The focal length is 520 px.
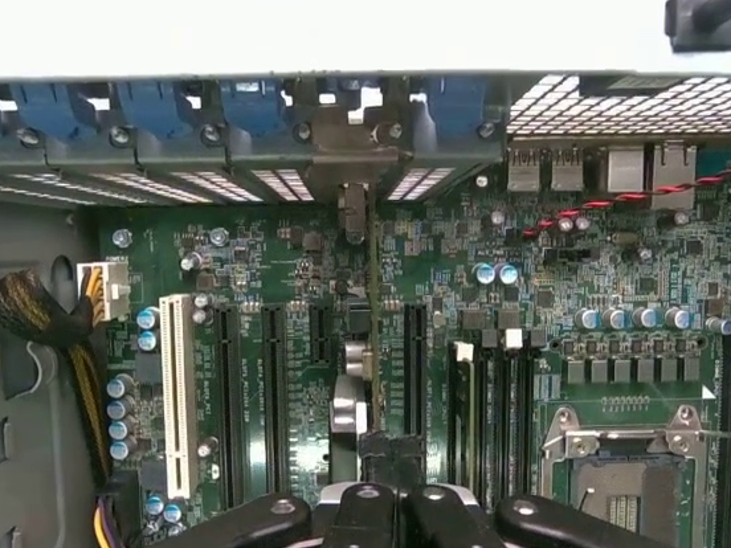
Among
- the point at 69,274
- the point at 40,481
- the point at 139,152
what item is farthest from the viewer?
the point at 69,274

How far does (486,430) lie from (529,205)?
0.330 feet

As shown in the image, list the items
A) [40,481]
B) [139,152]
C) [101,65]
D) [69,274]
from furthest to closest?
1. [69,274]
2. [40,481]
3. [139,152]
4. [101,65]

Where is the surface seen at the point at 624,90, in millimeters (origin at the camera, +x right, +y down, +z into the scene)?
(48, -34, 97)

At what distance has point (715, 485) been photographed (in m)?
0.236

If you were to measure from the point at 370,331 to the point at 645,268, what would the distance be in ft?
0.461

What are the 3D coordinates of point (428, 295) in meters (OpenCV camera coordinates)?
(0.027, 0.010, 0.228)

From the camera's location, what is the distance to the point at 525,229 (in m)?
0.212

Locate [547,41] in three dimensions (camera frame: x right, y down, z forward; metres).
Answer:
(0.026, -0.034, 0.076)

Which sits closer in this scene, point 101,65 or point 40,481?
point 101,65

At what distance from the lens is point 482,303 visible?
0.751ft

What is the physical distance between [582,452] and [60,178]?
0.225 metres

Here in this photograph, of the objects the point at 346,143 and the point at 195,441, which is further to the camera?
the point at 195,441

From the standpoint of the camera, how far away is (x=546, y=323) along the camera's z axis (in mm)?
230

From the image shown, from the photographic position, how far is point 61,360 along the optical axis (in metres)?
0.202

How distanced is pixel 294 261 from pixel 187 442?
88 millimetres

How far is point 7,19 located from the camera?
0.073 metres

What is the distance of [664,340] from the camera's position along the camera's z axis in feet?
0.759

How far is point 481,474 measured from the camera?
23.1 centimetres

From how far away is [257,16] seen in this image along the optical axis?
75mm

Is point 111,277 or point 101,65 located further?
point 111,277

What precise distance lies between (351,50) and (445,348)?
6.75 inches

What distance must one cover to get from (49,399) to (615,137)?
234 millimetres
